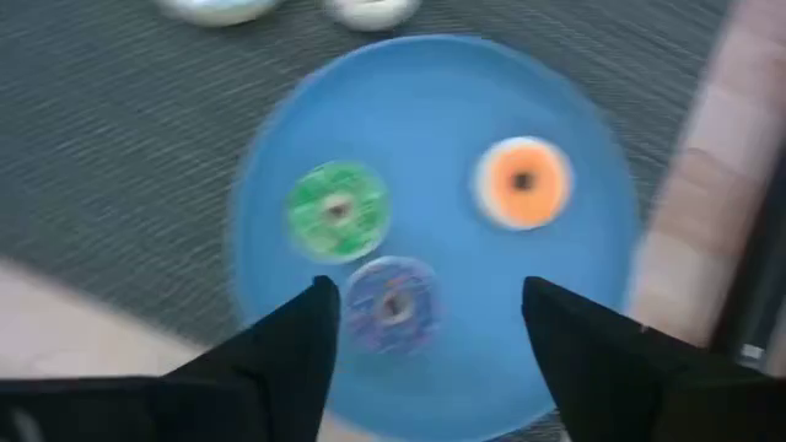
horizontal and vertical gripper correction for the round blue plate at (505, 322):
4.8 cm to the right; 6.7 cm down
forward distance from the jaw tips along the gripper's pointing direction to the round blue plate at (505, 322):
8.5 cm
